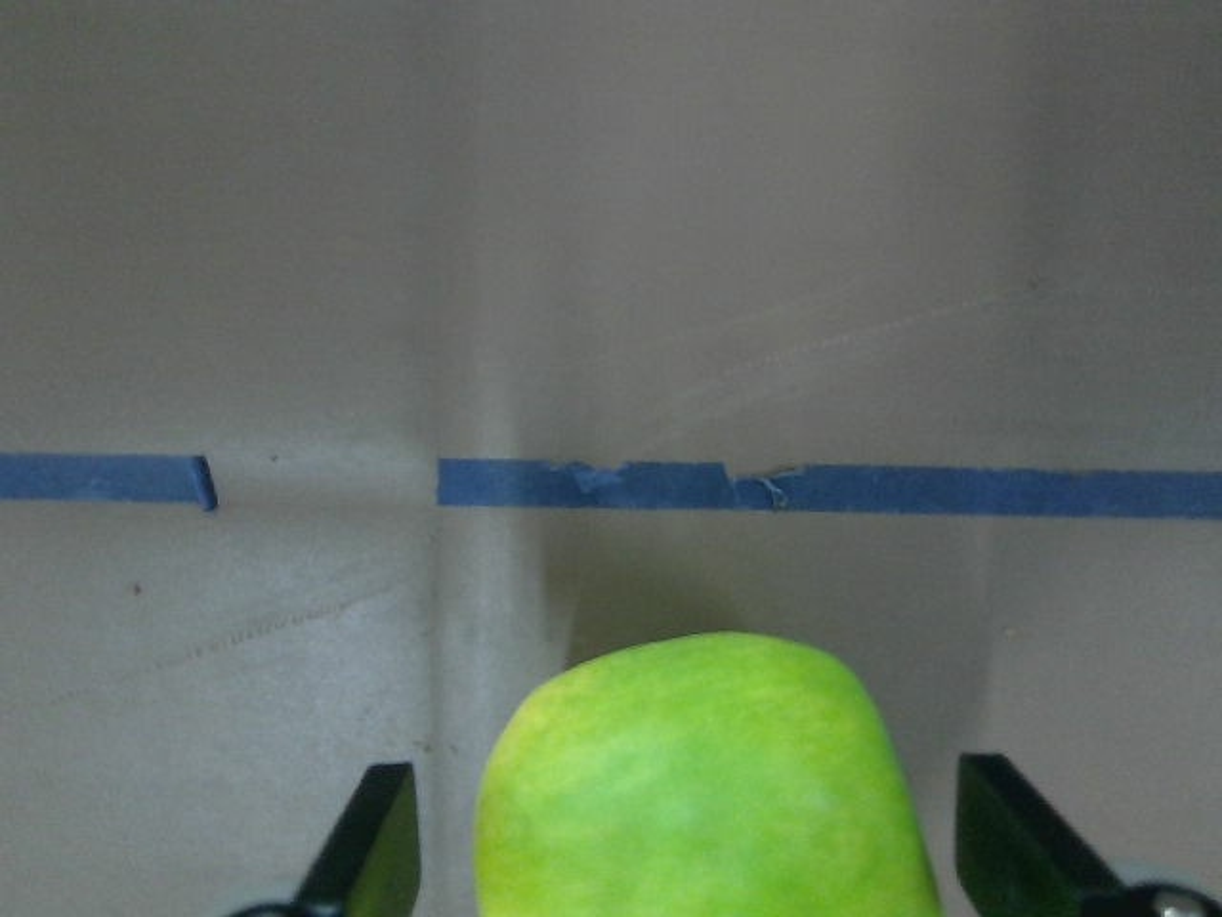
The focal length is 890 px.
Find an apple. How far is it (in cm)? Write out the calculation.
Location: (707, 774)
Edges: (485, 774), (902, 774)
Size in the image = 902 - 485 = 417 px
Real size ≈ 7.8 cm
Depth = focal length × real size / size in the image = 890 × 7.8 / 417 = 16.6 cm
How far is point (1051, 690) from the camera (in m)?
0.19
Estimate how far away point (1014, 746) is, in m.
0.19
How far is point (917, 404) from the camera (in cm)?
17.7
